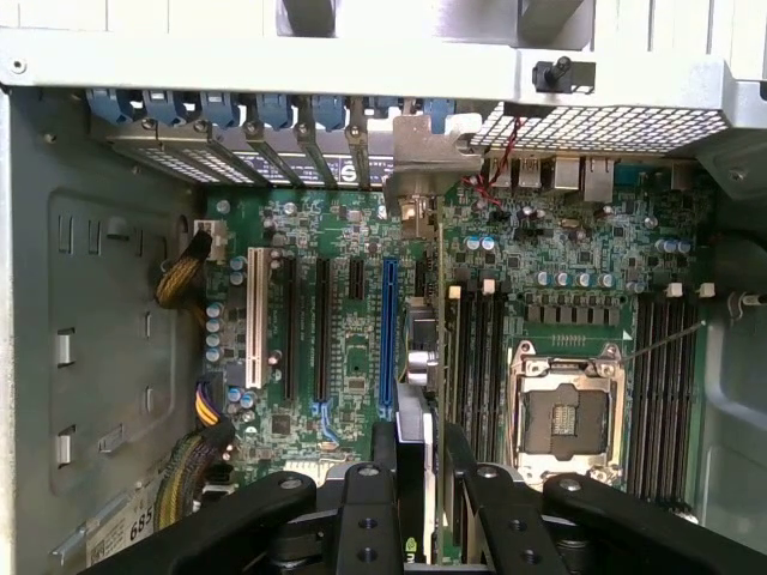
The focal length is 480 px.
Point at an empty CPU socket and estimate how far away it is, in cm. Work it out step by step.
Location: (563, 418)
Edges: (509, 413), (622, 417)
Size in pixels = sqrt((622 - 509)^2 + (417 - 413)^2) = 113 px
Physical size: about 7.4 cm
Distance = focal length * physical size / size in pixels = 480 * 7.4 / 113 = 31.4 cm
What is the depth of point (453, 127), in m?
0.171
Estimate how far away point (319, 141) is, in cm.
19.6
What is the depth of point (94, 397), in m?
0.196
